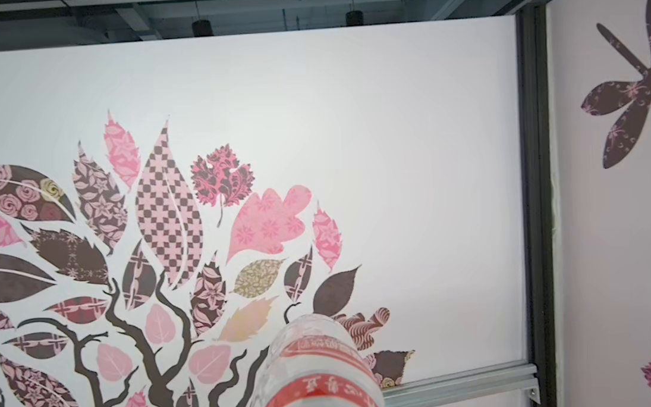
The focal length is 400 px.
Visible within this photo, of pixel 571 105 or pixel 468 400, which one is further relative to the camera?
pixel 468 400

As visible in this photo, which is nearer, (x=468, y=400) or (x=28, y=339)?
(x=28, y=339)

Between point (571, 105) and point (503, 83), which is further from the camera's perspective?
point (503, 83)

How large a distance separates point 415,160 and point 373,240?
0.129 metres

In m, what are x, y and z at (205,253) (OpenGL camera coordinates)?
(-0.174, -0.068, -0.574)

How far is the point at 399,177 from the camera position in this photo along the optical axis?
604 mm

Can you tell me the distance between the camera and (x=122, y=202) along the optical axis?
1.819 feet

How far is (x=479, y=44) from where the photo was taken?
609 millimetres

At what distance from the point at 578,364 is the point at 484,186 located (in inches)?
11.12

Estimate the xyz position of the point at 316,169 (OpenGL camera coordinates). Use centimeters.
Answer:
(-1.3, 4.5, -58.7)

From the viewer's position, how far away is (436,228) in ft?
2.024

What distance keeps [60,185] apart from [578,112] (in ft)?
2.294

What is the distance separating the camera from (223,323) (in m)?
0.585

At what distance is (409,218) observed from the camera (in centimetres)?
61.0

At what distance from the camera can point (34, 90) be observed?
532 mm

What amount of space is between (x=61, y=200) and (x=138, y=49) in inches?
8.50

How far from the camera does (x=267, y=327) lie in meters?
0.594

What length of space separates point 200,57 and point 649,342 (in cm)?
64.9

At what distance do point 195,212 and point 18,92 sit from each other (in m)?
0.259

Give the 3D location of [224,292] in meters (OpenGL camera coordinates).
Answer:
(-0.149, -0.124, -0.581)

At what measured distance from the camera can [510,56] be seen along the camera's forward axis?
61.6 cm
